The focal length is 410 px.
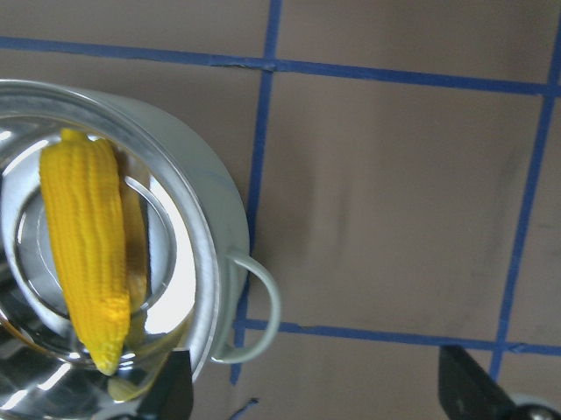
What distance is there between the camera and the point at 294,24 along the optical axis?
1.134 feet

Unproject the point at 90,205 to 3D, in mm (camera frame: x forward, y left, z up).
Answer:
(302, 146, 2)

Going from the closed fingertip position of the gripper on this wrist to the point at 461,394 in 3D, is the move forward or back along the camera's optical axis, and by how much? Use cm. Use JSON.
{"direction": "back", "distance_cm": 3.3}

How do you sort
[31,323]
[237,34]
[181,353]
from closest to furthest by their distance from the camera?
[181,353], [237,34], [31,323]

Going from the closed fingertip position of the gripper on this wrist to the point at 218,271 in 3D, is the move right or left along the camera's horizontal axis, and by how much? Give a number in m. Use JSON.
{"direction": "left", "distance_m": 0.053}

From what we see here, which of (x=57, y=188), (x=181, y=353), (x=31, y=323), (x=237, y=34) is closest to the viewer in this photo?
(x=181, y=353)

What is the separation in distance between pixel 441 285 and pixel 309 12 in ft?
0.902

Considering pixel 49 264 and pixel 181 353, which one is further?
pixel 49 264

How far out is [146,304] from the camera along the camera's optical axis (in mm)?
362

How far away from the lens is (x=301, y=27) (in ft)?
1.136

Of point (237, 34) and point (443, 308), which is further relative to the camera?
point (443, 308)

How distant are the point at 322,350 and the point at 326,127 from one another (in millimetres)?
215

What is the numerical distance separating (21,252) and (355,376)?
1.099ft

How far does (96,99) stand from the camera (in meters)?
0.236

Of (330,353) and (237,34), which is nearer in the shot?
(237,34)

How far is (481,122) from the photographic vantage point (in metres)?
0.358

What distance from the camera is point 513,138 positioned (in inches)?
14.18

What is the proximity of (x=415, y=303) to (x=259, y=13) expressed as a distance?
0.299 metres

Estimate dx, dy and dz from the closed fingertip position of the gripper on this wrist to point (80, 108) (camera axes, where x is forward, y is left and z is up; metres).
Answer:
(0.077, 0.131, 0.118)

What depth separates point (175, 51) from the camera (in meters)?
0.350

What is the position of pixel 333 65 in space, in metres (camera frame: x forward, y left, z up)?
(0.350, -0.041, 0.123)

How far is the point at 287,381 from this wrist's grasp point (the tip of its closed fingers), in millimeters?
269

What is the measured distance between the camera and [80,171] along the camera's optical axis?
0.981 feet

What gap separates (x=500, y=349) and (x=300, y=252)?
0.720 feet

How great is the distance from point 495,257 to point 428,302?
0.075 metres

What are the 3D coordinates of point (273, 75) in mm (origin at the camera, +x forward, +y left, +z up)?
(353, 10, 115)

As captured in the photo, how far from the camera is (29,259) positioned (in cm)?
36.6
